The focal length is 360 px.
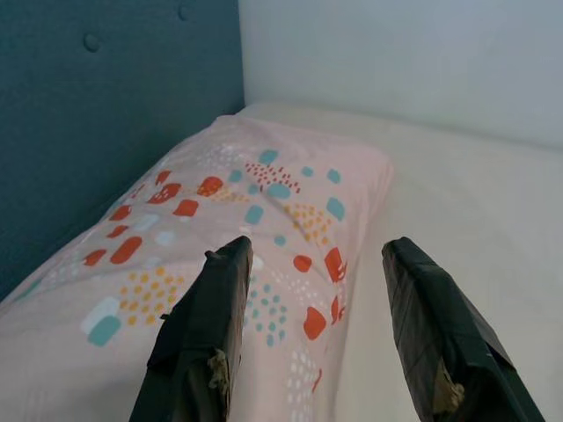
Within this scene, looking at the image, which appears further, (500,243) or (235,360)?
(500,243)

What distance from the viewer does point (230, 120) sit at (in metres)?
0.571

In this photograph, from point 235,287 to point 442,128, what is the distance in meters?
0.866

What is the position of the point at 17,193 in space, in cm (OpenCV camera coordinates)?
(-31.0, -1.5, 41.4)

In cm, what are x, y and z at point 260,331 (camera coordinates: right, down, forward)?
(-1.9, 10.6, 30.3)

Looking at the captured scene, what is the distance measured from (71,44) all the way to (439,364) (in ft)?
1.720

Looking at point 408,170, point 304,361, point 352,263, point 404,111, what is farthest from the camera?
point 404,111

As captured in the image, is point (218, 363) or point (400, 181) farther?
point (400, 181)

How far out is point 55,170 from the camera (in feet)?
1.489

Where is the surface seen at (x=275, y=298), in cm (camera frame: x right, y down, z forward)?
(-0.7, 8.5, 33.4)

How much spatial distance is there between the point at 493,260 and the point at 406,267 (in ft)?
1.720

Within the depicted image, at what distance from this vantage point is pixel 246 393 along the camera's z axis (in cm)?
25.4

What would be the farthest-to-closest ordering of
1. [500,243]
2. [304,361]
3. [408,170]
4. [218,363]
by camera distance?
1. [408,170]
2. [500,243]
3. [304,361]
4. [218,363]

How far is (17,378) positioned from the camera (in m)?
0.254

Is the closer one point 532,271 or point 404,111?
point 532,271

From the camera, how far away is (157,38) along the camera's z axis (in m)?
0.576

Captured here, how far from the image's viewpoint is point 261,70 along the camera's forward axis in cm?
88.2

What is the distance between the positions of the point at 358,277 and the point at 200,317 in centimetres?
44.6

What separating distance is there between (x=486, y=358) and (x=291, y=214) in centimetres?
34.6

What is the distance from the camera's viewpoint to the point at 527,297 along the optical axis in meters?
0.482

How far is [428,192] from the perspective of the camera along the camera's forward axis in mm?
638

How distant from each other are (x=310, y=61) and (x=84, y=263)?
680mm

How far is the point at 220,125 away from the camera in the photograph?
22.14 inches
